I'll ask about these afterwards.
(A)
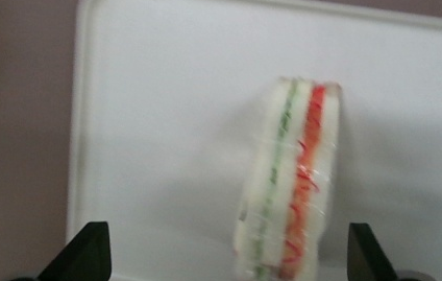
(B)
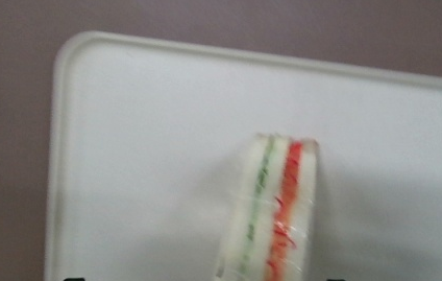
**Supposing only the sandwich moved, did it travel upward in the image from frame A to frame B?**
no

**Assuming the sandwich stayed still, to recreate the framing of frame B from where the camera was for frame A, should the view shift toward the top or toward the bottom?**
toward the top

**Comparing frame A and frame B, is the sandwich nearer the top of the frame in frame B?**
no

